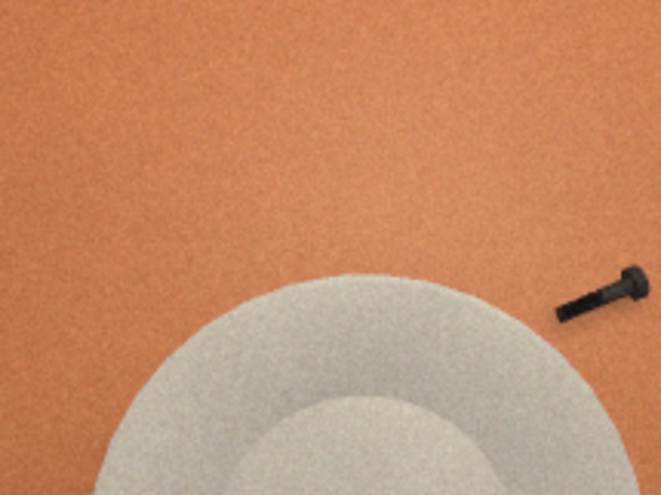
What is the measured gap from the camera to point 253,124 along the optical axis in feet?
0.97

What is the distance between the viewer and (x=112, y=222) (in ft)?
0.95

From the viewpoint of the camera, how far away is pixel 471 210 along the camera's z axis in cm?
28.7

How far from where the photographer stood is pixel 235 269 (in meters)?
0.28

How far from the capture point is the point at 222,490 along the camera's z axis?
26.3cm

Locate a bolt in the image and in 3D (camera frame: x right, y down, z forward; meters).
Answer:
[610, 293], at (0.092, 0.016, 0.271)

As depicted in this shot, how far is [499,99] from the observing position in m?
0.30

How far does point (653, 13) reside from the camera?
0.989 ft

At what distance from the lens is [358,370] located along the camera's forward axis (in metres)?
0.27
